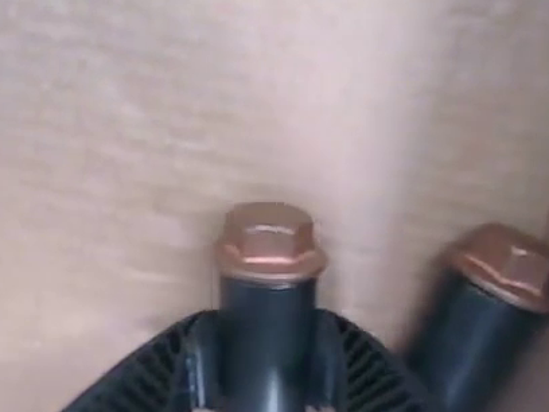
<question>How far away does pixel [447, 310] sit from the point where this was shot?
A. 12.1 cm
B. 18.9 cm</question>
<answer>A.</answer>
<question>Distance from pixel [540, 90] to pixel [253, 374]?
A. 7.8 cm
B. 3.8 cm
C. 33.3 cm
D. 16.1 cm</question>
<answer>A.</answer>
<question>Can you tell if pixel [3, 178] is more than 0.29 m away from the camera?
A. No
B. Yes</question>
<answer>A.</answer>
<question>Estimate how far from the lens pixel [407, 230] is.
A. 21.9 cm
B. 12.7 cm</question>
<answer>B.</answer>
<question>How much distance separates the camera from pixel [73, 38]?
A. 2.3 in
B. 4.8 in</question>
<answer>B.</answer>
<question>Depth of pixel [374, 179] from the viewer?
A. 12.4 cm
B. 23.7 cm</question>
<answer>A.</answer>
